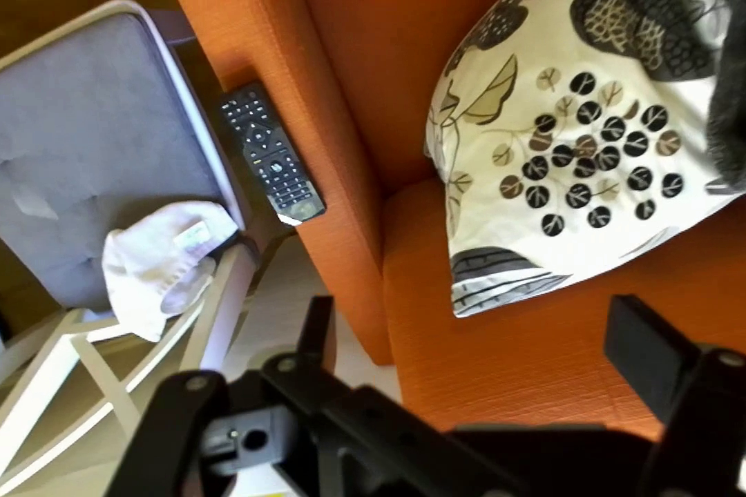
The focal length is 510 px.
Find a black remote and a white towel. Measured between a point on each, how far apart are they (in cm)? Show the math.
Black remote: at (273, 151), depth: about 54.3 cm
White towel: at (147, 269), depth: about 76.3 cm
Difference in the image plane: about 27.1 cm
Depth difference = 76.3 - 54.3 = 22.0 cm
Distance = sqrt(difference in the image plane^2 + depth difference^2) = sqrt(27.1^2 + 22.0^2) = 34.9 cm
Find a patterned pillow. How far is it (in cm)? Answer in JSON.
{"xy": [575, 151], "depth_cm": 43.0}
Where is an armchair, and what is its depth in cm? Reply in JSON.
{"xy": [521, 373], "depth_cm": 46.5}
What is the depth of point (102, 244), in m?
0.851
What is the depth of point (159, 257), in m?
0.766
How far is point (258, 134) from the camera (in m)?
0.535
